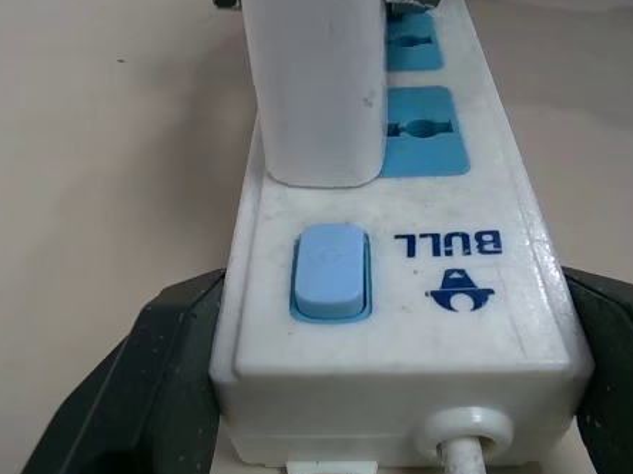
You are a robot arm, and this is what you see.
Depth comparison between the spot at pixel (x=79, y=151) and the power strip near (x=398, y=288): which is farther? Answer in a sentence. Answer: That's the spot at pixel (x=79, y=151).
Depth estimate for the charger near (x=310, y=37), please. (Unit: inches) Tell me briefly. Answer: Maybe 3.3 inches.
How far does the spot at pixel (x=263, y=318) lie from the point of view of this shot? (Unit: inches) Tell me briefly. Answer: Close to 3.4 inches.
